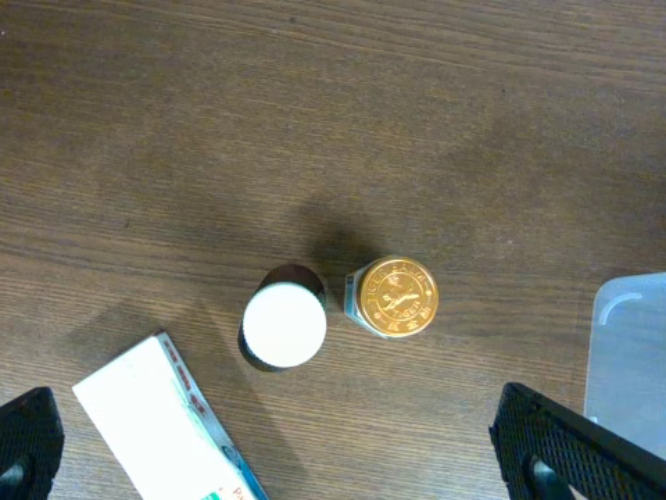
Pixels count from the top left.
[request] Does the ray from the fingers go within 49 mm of the white cap @ column 285, row 317?
a. Yes
b. No
[reply] a
[request] distance camera the white cap @ column 285, row 317
a. 83 mm
b. 161 mm
[reply] b
[request] How far sideways must you move the gripper to be aligned with the gold-lidded jar @ column 393, row 297?
a. right by 55 mm
b. left by 55 mm
[reply] a
[request] Along the gripper's pointing direction, how far is the fingertip plane from the gold-lidded jar @ column 393, row 297?
a. 24 mm
b. 117 mm
c. 41 mm
d. 69 mm
[reply] b
